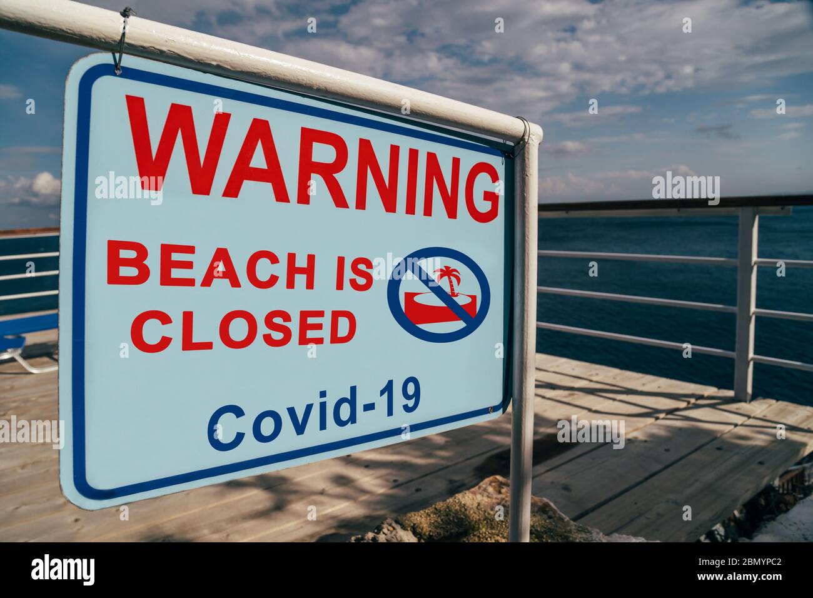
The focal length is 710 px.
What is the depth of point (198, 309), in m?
1.027
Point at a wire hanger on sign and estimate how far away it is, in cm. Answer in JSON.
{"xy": [121, 40], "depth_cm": 90.6}
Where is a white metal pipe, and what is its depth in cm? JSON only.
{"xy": [525, 343], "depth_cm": 130.4}
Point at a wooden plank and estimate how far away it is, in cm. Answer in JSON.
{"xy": [639, 454], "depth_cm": 284.6}
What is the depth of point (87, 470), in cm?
96.8
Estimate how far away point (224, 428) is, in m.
1.067
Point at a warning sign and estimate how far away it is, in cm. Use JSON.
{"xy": [267, 279], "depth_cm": 107.8}
